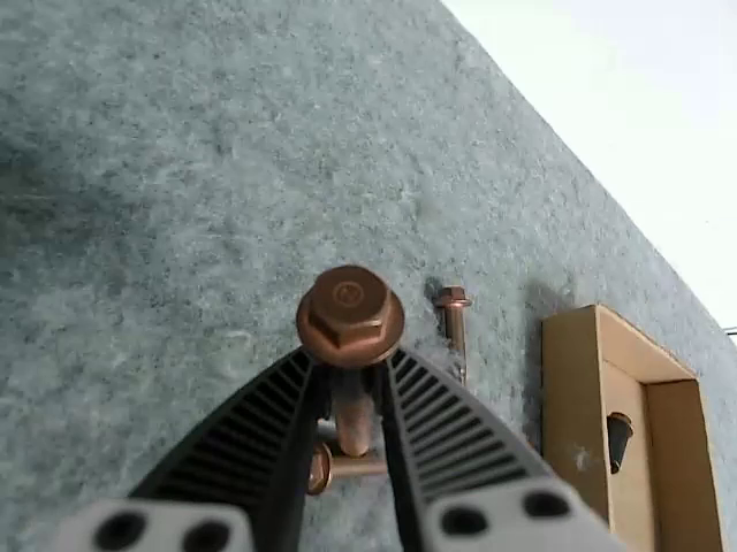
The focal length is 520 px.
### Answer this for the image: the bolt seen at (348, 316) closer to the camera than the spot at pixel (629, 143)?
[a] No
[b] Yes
[b]

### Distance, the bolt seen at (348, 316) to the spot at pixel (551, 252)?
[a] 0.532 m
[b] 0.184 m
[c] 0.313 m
[c]

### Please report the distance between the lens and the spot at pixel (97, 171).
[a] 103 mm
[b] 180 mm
[b]

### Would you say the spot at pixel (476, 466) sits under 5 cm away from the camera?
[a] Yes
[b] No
[b]

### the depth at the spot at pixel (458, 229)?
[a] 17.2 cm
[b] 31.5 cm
[b]

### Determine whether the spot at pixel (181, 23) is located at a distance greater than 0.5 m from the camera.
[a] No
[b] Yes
[a]

